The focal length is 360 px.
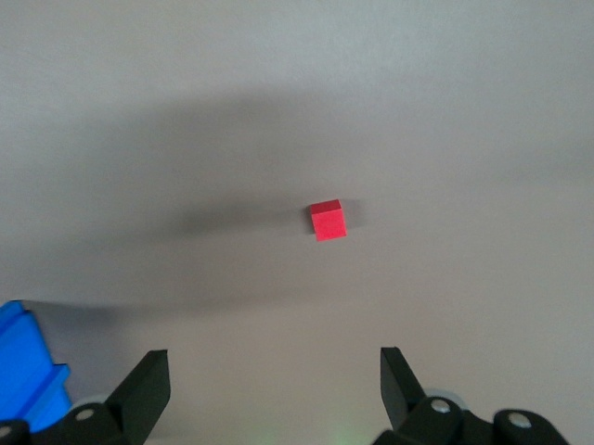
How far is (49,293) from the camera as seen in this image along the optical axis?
48.0 cm

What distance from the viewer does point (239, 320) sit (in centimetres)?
49.8

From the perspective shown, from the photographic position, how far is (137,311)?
0.49m

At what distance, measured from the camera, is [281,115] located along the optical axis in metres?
0.39

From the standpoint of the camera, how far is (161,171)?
1.359 feet

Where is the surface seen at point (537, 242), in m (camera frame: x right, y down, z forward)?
(0.303, 0.023, 0.453)

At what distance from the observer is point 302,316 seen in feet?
1.63

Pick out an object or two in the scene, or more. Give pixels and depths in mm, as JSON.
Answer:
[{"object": "blue bin", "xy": [29, 365], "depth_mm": 480}, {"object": "red cube", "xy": [327, 221], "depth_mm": 410}]

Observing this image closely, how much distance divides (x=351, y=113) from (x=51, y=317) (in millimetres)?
485

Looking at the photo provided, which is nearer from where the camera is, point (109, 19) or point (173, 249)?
point (109, 19)

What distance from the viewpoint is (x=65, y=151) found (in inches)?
15.95

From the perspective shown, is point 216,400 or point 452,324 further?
point 216,400

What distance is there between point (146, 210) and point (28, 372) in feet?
0.93

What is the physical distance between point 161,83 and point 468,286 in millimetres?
449

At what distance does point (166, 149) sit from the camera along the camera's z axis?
1.327ft

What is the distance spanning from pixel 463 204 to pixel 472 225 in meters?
0.03

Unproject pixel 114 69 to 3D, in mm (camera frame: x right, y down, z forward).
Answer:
(-192, -162, 371)

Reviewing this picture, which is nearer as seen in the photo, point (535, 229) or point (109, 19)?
point (109, 19)
